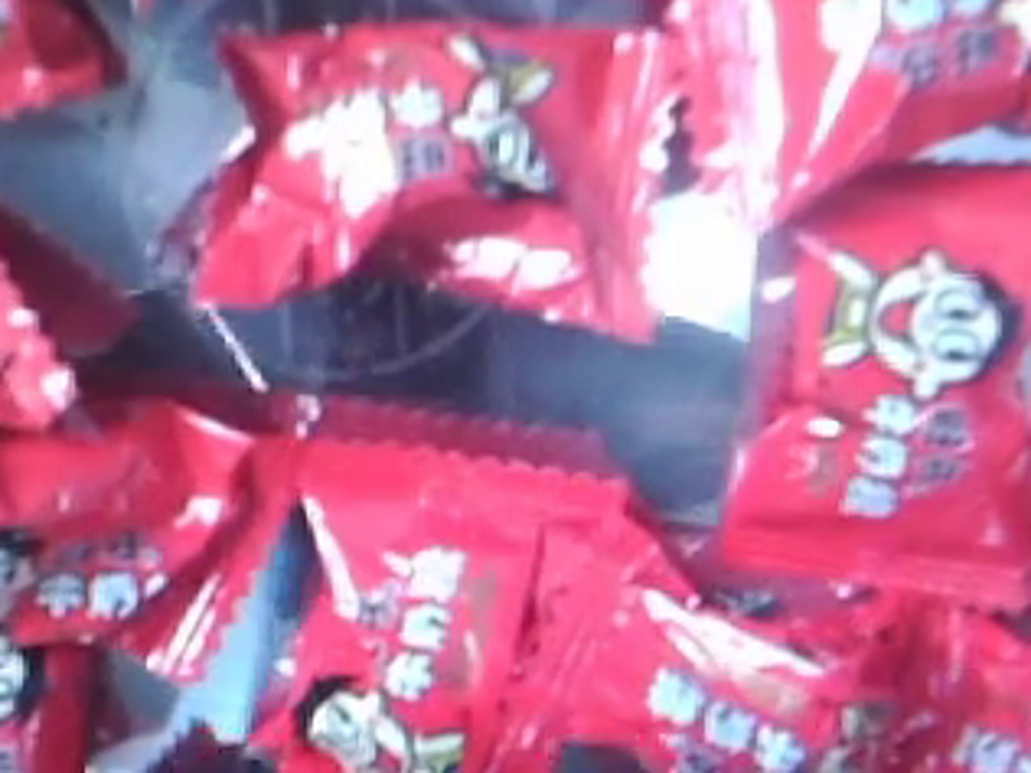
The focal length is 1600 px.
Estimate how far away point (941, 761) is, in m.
0.14
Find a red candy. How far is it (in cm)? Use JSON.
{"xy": [882, 474], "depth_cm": 14.1}
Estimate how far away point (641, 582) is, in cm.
14.2
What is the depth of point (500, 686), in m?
0.14
